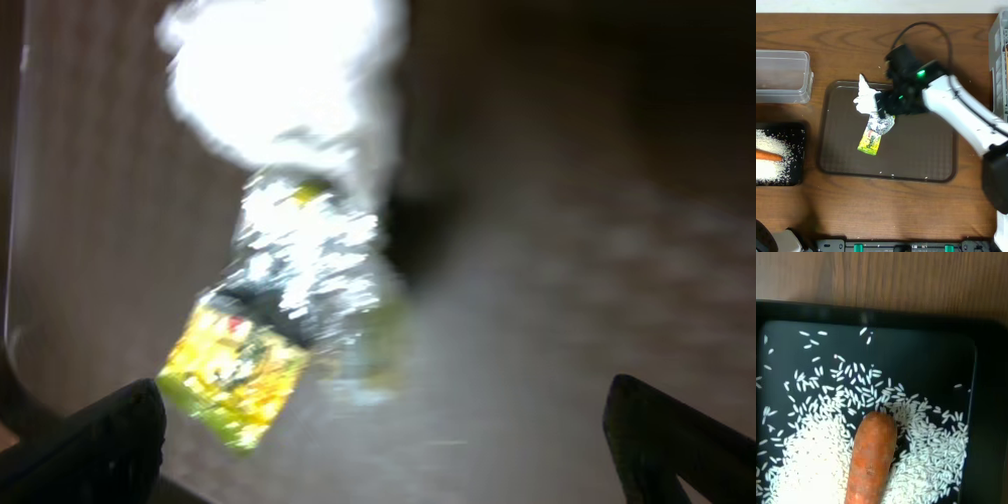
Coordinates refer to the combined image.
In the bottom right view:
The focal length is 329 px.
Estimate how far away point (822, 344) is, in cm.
22.7
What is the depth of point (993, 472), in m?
0.233
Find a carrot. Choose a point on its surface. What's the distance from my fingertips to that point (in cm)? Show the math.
Where the fingertips would meet: pixel (861, 498), depth ≈ 9.5 cm
Carrot: pixel (867, 483), depth ≈ 22.2 cm
Forward = object depth - fingertip depth = 22.2 - 9.5 = 12.7 cm
Right of the fingertips ≈ 0.3 cm
Down from the fingertips ≈ 3.5 cm
Straight-line distance = sqrt(forward^2 + right^2 + down^2) = sqrt(12.7^2 + 0.3^2 + 3.5^2) = 13.2 cm
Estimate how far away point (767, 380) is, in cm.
22.6
